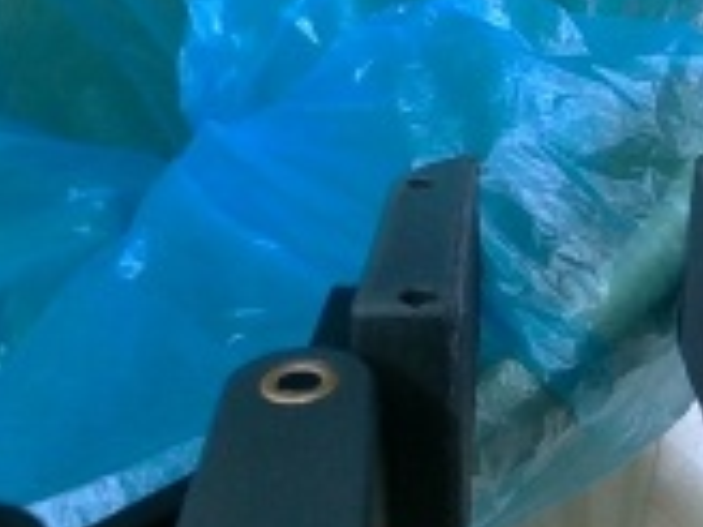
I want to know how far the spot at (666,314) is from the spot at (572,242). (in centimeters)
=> 1.5
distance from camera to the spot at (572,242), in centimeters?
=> 11.8
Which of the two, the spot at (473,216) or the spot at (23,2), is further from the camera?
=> spot at (23,2)
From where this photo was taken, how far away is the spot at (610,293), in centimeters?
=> 11.3
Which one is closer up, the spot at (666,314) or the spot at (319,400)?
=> spot at (319,400)
